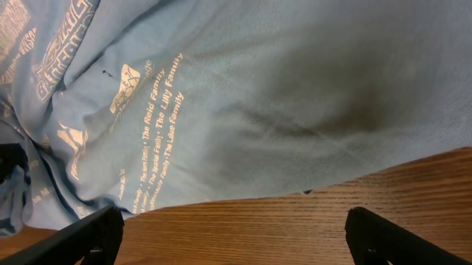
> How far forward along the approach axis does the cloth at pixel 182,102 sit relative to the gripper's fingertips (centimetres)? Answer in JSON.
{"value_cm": 7.8}
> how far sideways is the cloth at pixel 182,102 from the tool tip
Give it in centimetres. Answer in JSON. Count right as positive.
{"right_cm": -3.4}
